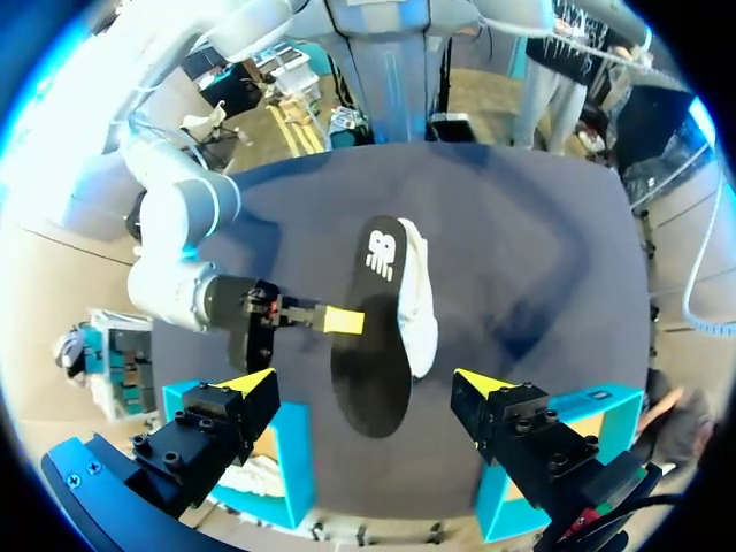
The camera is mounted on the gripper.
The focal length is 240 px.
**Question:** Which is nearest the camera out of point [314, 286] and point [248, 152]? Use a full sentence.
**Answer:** Measured from the camera, the closer of point [314, 286] and point [248, 152] is point [314, 286].

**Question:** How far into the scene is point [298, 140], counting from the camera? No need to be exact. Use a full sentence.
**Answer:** From the viewpoint of this photo, point [298, 140] is 161 centimeters away.

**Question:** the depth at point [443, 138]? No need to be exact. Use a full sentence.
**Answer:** The estimated depth of point [443, 138] from the camera is 105 centimeters.

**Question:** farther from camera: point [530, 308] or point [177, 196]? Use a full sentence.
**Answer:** In terms of distance to the camera, between point [530, 308] and point [177, 196] the larger belongs to point [530, 308].

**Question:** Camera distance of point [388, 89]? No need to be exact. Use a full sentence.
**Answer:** The camera sees point [388, 89] at a depth of 61 centimeters.

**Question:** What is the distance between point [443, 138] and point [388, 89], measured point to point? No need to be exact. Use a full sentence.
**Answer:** distance from point [443, 138] to point [388, 89] is roughly 55 centimeters

